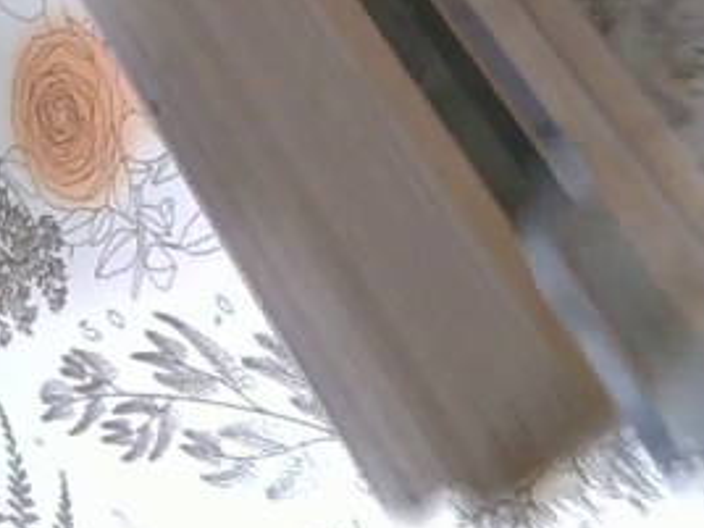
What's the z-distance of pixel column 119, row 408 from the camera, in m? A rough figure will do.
0.24
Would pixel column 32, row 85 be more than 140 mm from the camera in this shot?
yes
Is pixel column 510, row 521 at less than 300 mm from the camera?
yes
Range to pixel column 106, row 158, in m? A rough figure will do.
0.22
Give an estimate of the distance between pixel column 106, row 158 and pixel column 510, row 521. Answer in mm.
111
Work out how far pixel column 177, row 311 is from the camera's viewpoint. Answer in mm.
217
